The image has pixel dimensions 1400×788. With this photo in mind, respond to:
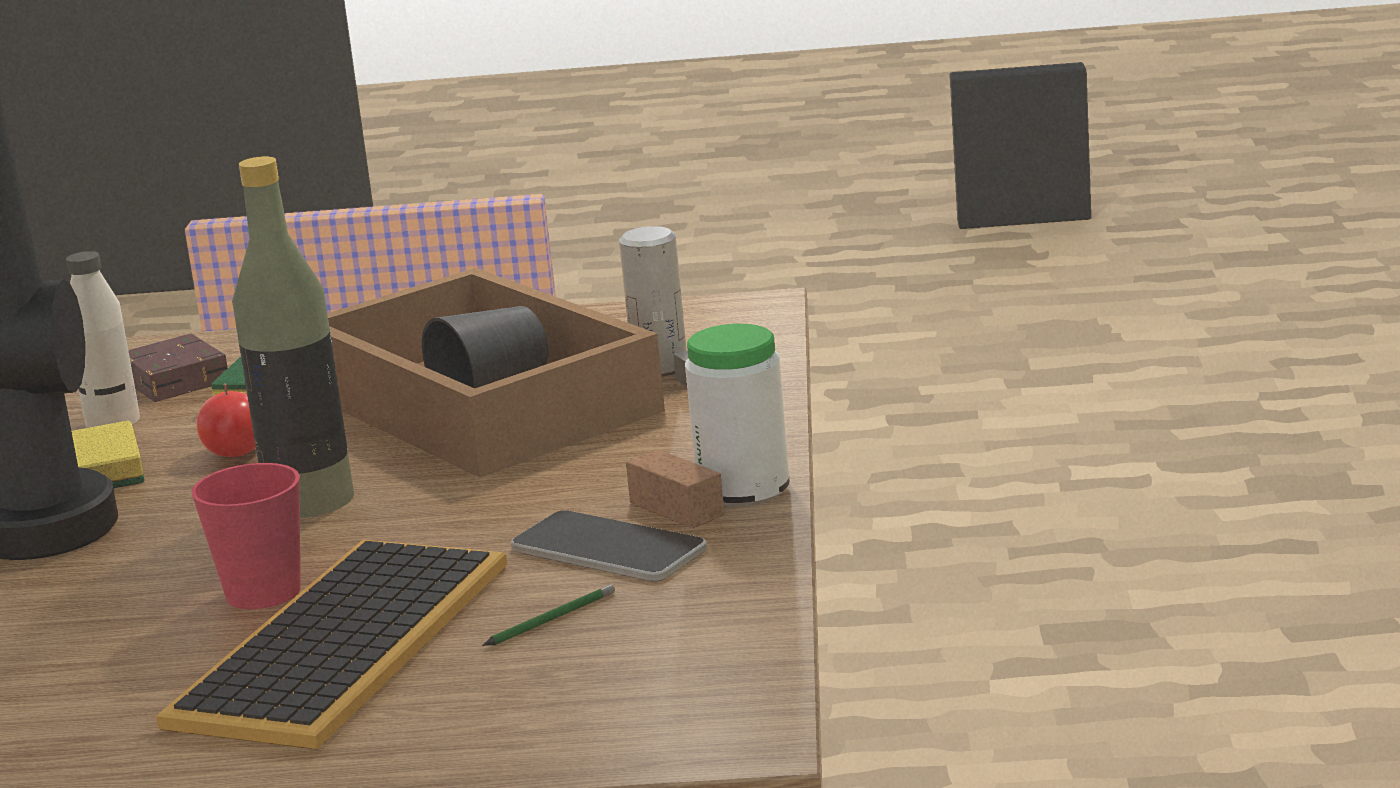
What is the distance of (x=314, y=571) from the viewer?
6.619 ft

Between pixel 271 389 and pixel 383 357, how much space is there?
0.191m

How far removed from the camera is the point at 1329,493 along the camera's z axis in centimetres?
377.9

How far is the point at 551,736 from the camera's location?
5.662 feet

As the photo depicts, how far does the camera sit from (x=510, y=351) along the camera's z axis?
2297 mm

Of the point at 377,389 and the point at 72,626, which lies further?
the point at 377,389

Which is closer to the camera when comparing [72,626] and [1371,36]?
[72,626]

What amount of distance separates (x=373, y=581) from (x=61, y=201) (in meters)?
3.417

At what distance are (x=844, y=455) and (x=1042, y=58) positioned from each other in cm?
259.9

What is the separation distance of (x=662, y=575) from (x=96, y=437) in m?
0.619

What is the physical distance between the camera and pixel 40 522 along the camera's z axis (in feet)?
6.818

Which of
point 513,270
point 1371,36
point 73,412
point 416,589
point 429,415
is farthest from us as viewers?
point 1371,36

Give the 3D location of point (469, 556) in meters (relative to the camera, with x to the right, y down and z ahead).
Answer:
(-0.181, 0.128, 1.977)

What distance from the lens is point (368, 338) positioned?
94.78 inches

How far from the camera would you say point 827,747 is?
3191mm

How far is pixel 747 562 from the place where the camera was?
196.2 cm

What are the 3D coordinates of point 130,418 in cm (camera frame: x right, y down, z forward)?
(-53.5, 2.3, 236.5)

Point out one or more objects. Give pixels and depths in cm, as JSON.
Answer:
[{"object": "bottle", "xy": [288, 351], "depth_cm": 207.0}, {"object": "jar", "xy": [738, 411], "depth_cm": 202.7}]
